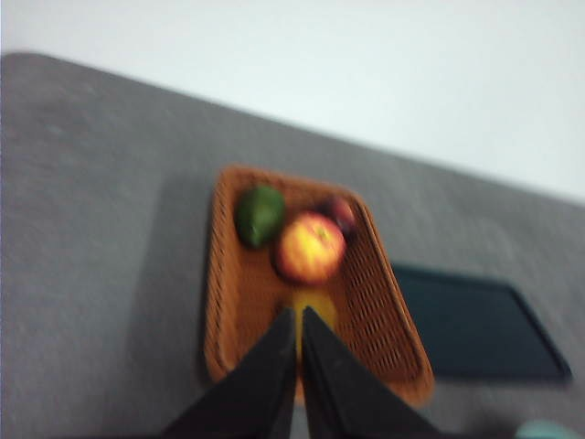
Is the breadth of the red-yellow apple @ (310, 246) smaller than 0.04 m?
No.

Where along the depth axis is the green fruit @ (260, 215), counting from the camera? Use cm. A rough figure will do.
About 45 cm.

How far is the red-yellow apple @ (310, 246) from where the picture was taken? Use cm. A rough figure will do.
About 41 cm.

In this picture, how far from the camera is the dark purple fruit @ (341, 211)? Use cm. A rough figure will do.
About 48 cm.

